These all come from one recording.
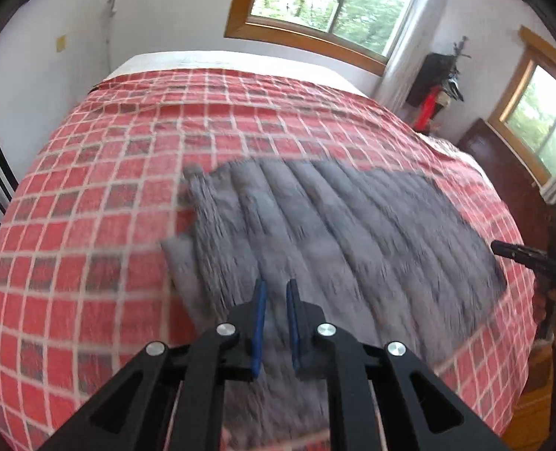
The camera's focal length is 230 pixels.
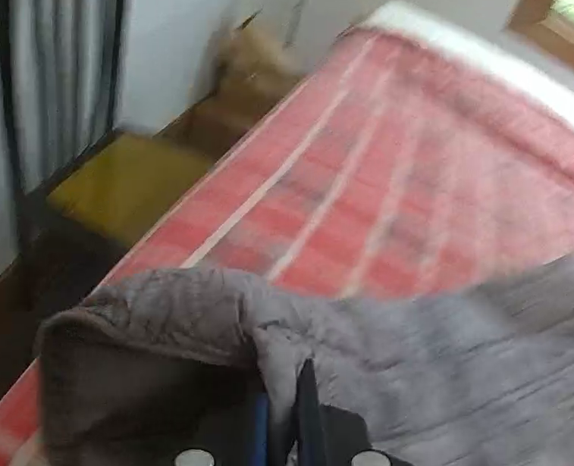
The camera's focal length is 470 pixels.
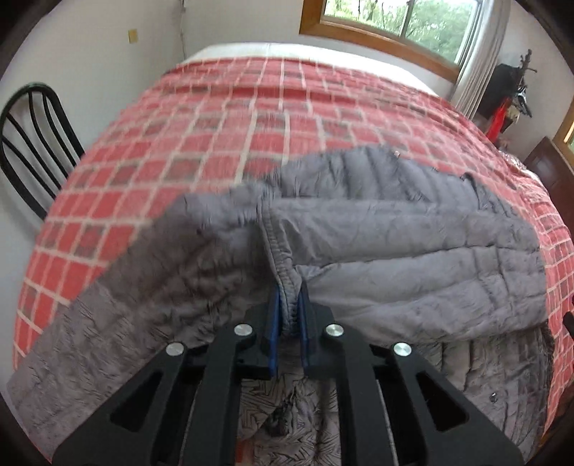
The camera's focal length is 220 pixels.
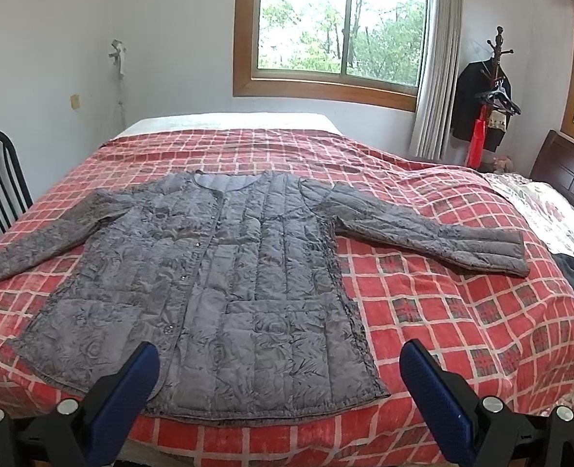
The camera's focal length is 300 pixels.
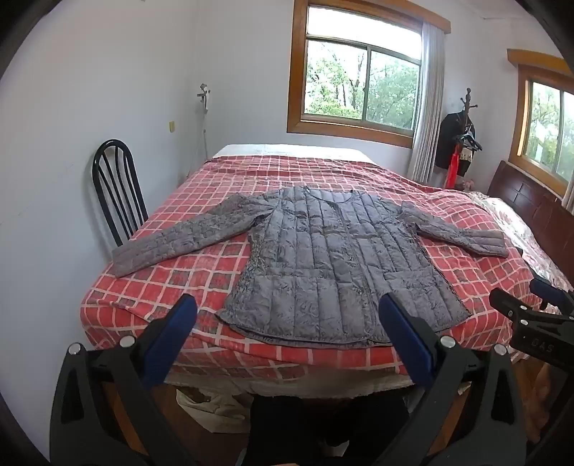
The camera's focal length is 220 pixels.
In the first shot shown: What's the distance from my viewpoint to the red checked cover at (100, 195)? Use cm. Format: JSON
{"value_cm": 21.8}
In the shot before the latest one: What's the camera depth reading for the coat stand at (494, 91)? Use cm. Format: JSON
{"value_cm": 177.2}
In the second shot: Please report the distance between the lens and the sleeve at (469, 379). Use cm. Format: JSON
{"value_cm": 27.3}
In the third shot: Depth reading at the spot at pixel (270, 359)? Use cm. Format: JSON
{"value_cm": 6.6}
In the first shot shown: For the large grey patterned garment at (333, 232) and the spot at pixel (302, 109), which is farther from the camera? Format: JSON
{"value": "spot at pixel (302, 109)"}
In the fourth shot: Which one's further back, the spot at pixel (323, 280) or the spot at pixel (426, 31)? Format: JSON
{"value": "spot at pixel (426, 31)"}
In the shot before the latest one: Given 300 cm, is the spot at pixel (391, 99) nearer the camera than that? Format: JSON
{"value": true}
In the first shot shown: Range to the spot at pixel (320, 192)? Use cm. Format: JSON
{"value_cm": 23.7}
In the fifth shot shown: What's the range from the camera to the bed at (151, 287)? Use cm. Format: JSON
{"value_cm": 37.4}
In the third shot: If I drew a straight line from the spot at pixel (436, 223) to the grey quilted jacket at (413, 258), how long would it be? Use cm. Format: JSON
{"value_cm": 5.0}
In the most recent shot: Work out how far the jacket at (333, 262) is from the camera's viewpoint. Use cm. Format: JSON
{"value_cm": 42.7}
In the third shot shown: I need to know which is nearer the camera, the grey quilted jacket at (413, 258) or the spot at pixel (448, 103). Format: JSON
{"value": "grey quilted jacket at (413, 258)"}
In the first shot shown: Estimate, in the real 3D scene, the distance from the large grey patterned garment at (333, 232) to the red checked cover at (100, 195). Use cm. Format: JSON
{"value_cm": 27.6}
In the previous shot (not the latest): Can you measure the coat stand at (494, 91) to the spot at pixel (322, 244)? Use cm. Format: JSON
{"value_cm": 239.5}
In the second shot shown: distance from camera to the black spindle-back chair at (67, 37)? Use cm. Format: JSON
{"value_cm": 74.6}
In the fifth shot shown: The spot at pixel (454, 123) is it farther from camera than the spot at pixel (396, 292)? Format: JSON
{"value": true}
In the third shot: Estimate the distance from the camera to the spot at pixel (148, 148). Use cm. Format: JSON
{"value_cm": 24.9}
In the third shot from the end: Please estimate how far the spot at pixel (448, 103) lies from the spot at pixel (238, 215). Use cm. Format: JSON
{"value_cm": 81.7}
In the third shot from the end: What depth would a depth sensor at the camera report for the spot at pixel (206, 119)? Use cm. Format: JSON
{"value_cm": 28.5}
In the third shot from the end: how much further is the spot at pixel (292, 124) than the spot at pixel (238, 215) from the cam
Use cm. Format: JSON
{"value_cm": 12.1}
